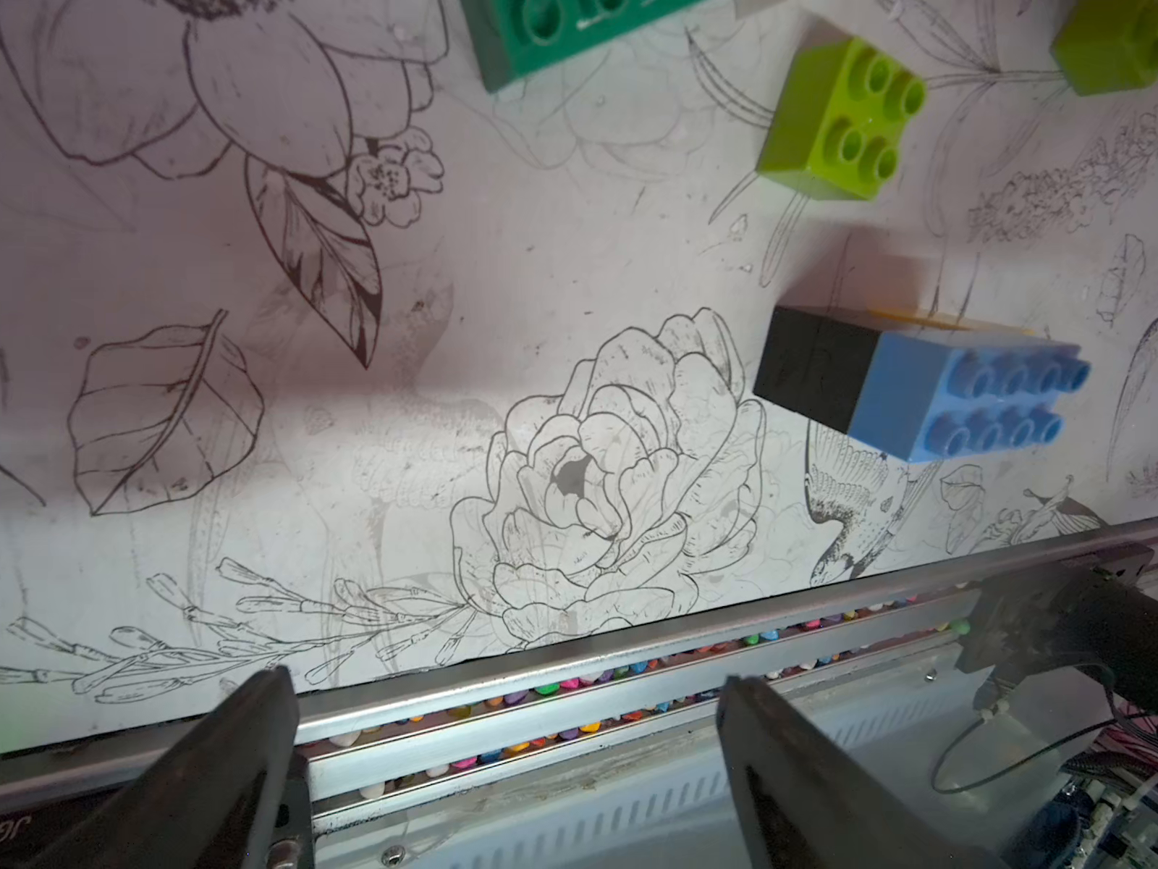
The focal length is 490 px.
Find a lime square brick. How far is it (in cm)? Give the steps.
Position in the image: (850, 103)
Opposite edges: (781, 96), (899, 144)
Span in the image = sqrt((899 - 781)**2 + (144 - 96)**2) = 127 px
True span ~ 3.8 cm
Distance = focal length * true span / span in the image = 490 * 3.8 / 127 = 14.7 cm
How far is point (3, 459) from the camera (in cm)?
11.5
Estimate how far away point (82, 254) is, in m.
0.11
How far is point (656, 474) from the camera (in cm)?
18.6
